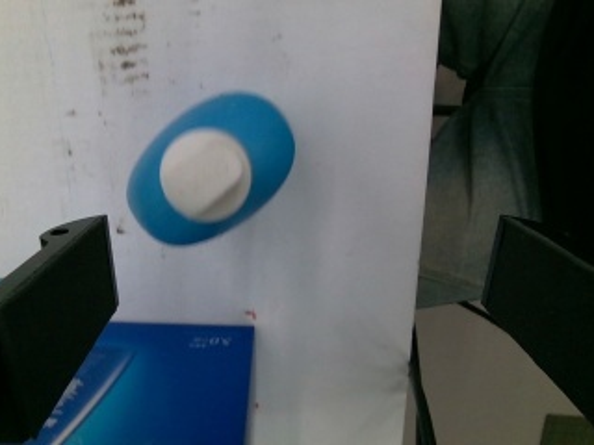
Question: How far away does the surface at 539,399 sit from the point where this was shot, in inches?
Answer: It's roughly 45.2 in from the lens.

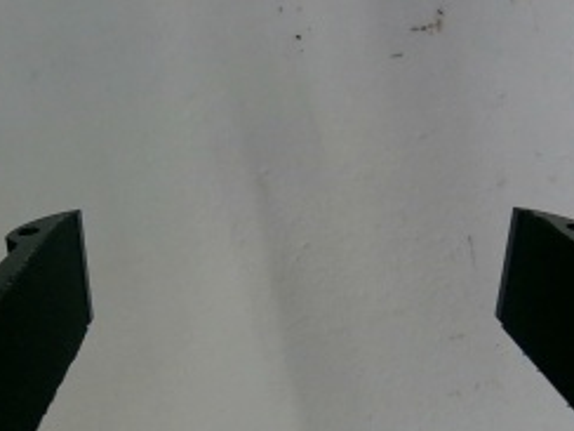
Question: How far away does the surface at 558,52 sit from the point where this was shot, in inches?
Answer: It's roughly 8.6 in from the lens.

